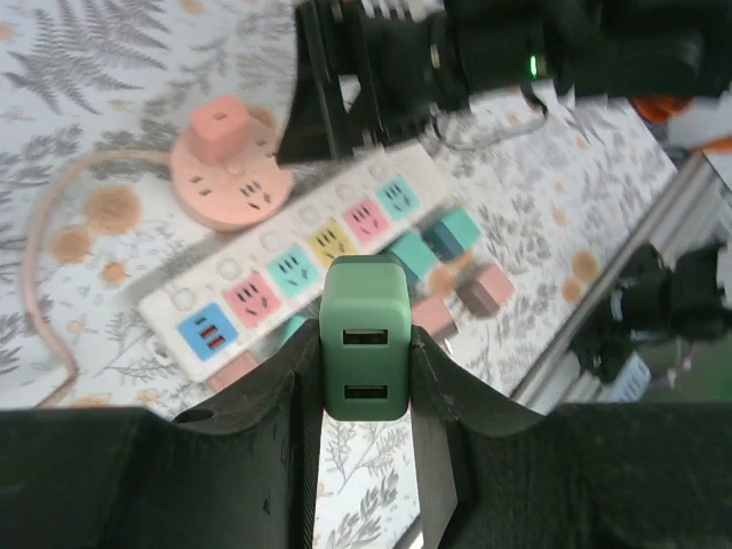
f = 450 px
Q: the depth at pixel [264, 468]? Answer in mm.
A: About 65 mm.
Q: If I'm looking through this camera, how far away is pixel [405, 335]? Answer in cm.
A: I'd estimate 12.4 cm.
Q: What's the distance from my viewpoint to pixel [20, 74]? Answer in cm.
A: 35.8 cm or so.
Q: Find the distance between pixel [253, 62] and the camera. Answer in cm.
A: Somewhere near 43.4 cm.
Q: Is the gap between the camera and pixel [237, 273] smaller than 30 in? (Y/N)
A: Y.
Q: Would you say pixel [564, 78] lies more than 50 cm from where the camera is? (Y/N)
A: N.
